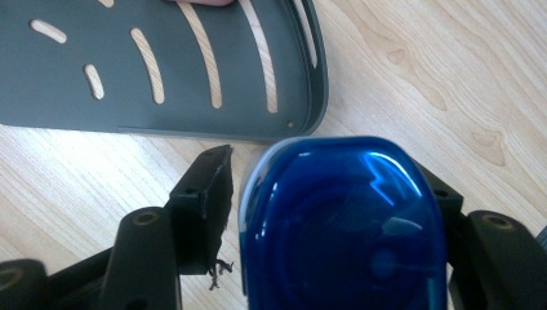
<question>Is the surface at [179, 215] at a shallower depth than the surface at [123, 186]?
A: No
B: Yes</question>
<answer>B</answer>
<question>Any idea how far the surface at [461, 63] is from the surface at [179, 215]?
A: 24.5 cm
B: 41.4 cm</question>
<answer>A</answer>
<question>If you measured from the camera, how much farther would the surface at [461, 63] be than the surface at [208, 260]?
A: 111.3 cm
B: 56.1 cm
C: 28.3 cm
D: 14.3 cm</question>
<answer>D</answer>
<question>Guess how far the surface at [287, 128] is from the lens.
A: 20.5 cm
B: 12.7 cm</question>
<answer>A</answer>
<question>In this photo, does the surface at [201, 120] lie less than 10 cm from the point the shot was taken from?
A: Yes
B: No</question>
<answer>B</answer>
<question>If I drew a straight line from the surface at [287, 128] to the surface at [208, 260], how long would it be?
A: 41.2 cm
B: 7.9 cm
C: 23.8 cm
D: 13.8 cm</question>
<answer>D</answer>
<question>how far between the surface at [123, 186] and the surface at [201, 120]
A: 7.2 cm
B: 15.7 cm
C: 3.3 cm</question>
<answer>A</answer>
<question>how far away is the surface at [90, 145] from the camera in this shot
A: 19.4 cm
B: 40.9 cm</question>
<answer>A</answer>
